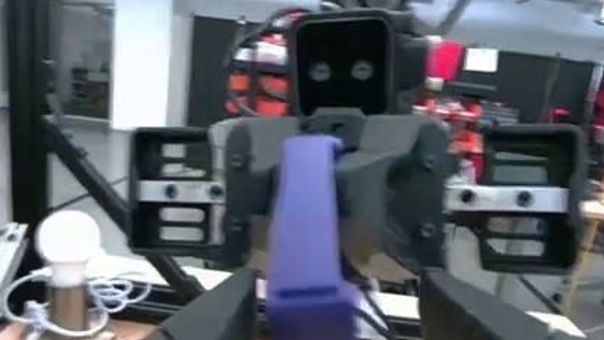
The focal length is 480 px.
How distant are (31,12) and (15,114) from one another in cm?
11.0

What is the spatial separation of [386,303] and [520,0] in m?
4.631

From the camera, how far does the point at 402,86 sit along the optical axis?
22.1cm

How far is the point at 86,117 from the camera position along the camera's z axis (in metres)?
5.149

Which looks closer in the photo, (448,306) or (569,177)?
(448,306)

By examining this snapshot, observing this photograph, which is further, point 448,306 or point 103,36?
point 103,36

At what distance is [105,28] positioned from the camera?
5038 mm

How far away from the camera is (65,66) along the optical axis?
5089 mm

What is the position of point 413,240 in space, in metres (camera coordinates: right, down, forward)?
(0.040, 0.026, 0.172)

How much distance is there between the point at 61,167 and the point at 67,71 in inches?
203.69

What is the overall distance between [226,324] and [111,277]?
1.843 feet

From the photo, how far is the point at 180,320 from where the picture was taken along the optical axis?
0.075m

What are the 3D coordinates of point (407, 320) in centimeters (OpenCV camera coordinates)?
(13.8, 19.8, 61.6)

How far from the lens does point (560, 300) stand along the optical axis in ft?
9.564

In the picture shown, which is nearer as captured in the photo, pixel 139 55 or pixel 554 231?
pixel 554 231

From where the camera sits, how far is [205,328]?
2.83 inches

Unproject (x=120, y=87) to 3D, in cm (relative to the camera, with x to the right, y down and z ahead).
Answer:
(-196.1, -88.1, 513.8)

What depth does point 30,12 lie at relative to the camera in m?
0.504

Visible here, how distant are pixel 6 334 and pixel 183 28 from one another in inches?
193.73

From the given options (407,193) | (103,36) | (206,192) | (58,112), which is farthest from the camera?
(103,36)

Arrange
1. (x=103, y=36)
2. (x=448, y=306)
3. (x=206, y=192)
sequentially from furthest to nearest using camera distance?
1. (x=103, y=36)
2. (x=206, y=192)
3. (x=448, y=306)

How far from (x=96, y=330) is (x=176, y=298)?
0.117 metres

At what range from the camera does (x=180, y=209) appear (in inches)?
8.04
